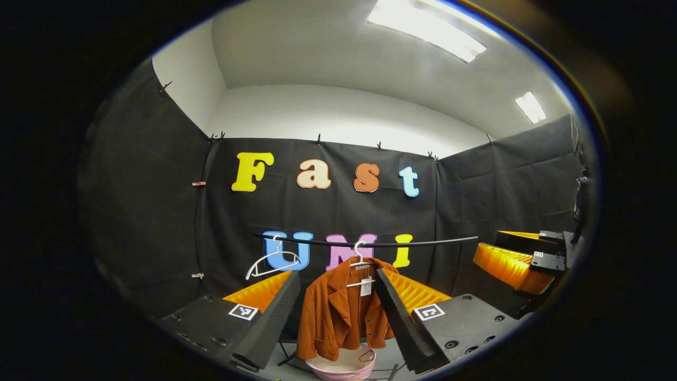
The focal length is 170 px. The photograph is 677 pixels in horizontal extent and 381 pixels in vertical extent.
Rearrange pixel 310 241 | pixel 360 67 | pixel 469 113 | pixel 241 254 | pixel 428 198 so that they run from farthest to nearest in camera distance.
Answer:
pixel 469 113 → pixel 360 67 → pixel 428 198 → pixel 241 254 → pixel 310 241

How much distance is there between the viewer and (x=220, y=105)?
1455 mm

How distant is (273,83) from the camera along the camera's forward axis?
5.551ft

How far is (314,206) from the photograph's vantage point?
1.08 metres

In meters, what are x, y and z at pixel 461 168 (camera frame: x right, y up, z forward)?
(1.022, 0.221, 1.123)

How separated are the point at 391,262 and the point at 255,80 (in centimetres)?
273.5

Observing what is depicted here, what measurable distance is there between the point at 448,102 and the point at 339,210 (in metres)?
2.29

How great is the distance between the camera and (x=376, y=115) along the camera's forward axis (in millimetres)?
1799

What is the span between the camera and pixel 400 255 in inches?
44.55

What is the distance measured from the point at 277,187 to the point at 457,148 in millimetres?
2292

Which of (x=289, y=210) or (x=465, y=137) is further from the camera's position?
(x=465, y=137)

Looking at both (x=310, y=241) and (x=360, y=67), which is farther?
(x=360, y=67)

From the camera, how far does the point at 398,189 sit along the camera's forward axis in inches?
48.73

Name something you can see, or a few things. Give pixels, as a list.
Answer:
- pink hamper (340, 365)

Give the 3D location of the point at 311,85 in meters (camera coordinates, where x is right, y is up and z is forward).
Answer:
(-0.351, 1.551, 1.752)

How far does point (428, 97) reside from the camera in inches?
69.48

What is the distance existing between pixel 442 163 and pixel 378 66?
1.46 metres

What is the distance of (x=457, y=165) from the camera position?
1176 millimetres
